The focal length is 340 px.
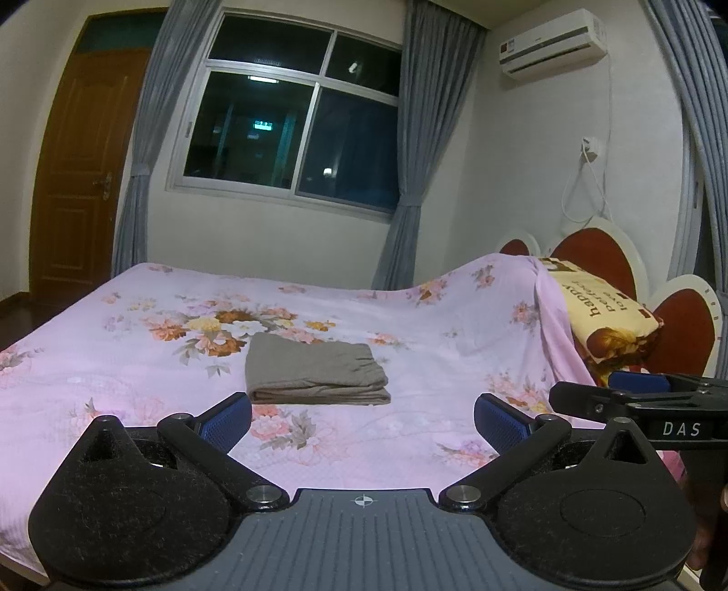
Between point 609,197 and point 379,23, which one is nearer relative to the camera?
point 609,197

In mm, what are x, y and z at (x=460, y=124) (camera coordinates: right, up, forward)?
(789, 1592, 2433)

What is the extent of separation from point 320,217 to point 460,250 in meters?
1.076

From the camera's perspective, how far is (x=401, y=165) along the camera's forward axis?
2333 millimetres

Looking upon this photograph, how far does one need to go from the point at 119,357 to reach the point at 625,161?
2019 millimetres

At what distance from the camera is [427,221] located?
102.11 inches

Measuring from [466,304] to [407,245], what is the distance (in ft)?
4.397

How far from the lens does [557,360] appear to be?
872 mm

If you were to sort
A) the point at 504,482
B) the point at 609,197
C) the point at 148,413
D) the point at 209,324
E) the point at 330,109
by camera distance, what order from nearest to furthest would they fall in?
the point at 504,482 → the point at 148,413 → the point at 209,324 → the point at 609,197 → the point at 330,109

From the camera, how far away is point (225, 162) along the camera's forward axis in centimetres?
206.8

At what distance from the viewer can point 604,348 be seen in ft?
2.517

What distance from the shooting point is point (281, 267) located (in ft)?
7.637

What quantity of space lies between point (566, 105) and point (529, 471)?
2201 mm

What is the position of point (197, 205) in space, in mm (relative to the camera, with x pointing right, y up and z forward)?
(-1129, 751, 2030)

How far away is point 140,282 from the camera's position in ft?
3.679

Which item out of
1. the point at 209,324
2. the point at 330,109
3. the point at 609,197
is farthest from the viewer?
the point at 330,109

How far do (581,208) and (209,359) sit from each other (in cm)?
174.8

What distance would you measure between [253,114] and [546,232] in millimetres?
2065

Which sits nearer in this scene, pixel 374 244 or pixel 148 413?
pixel 148 413

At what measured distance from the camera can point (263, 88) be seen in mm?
1975

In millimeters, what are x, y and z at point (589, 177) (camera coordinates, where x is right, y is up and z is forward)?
(1151, 714, 1368)

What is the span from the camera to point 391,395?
29.61 inches

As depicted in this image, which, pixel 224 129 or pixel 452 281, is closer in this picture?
pixel 452 281
